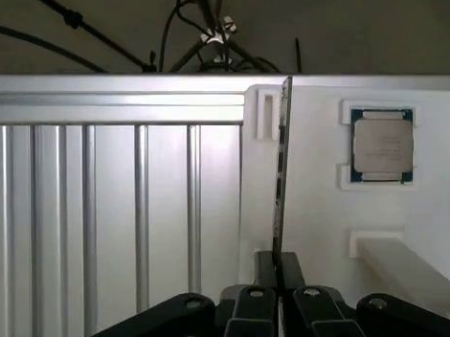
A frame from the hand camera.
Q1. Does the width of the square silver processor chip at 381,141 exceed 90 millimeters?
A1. no

